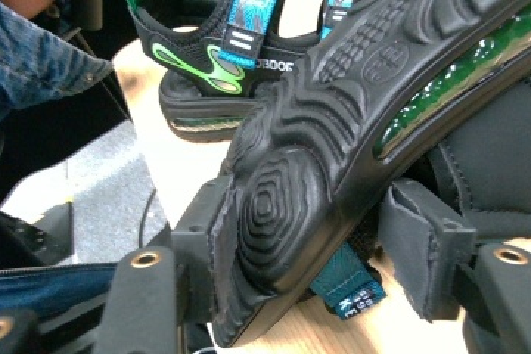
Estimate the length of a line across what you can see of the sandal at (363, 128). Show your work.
Physical size ≈ 4.5 cm
Endpoints: (300, 61), (403, 170)
Size in pixels = √((403 - 300)² + (170 - 61)²) = 150 px
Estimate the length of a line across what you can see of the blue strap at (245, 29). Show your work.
Physical size ≈ 1.8 cm
Endpoints: (227, 23), (263, 35)
Size in pixels = √((263 - 227)² + (35 - 23)²) = 38 px
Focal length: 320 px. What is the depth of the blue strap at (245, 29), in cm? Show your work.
Distance = focal length · physical size / size in pixels = 320 · 1.8 / 38 = 15.2 cm
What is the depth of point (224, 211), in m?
0.08
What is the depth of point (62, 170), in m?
1.51
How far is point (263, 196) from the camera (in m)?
0.09
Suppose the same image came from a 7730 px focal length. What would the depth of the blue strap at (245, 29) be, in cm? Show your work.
Distance = focal length · physical size / size in pixels = 7730 · 1.8 / 38 = 366.2 cm
